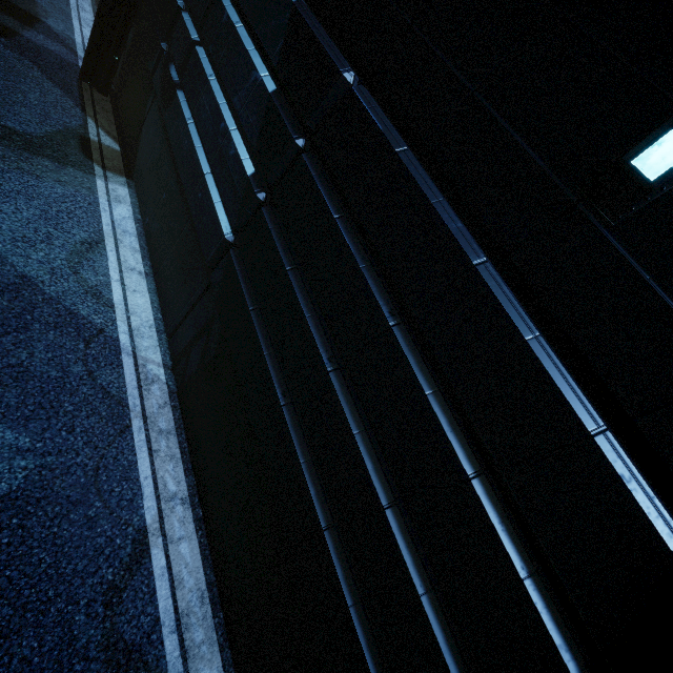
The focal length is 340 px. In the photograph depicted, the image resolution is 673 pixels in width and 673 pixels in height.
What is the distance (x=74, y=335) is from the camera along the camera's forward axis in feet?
19.6

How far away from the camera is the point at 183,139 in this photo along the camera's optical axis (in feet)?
22.0

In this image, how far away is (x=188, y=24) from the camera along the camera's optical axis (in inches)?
272

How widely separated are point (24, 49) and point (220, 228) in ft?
30.8

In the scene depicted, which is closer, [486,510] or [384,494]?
[486,510]

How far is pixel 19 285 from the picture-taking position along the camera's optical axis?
5824mm

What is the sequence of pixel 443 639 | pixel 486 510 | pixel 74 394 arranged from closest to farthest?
pixel 486 510
pixel 443 639
pixel 74 394

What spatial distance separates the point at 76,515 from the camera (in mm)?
4723

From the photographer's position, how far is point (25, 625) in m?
3.92

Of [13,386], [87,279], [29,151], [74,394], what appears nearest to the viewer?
[13,386]

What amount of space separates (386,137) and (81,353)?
6.03m

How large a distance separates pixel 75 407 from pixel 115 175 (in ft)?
21.4

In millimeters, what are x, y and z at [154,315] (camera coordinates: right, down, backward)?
(-3963, -445, -7309)

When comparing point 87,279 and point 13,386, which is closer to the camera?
point 13,386

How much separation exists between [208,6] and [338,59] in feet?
14.2

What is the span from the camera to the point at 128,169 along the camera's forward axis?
926 cm

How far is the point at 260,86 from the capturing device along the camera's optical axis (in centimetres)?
506

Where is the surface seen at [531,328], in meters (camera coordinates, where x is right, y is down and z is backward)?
(1.51, -0.06, -2.60)

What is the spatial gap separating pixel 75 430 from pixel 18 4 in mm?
13202

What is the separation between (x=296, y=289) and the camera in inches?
169

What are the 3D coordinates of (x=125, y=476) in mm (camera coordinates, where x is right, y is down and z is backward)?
(-3363, 2239, -5367)

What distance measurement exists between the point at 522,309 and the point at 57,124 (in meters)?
11.4

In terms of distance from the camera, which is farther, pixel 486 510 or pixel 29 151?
pixel 29 151
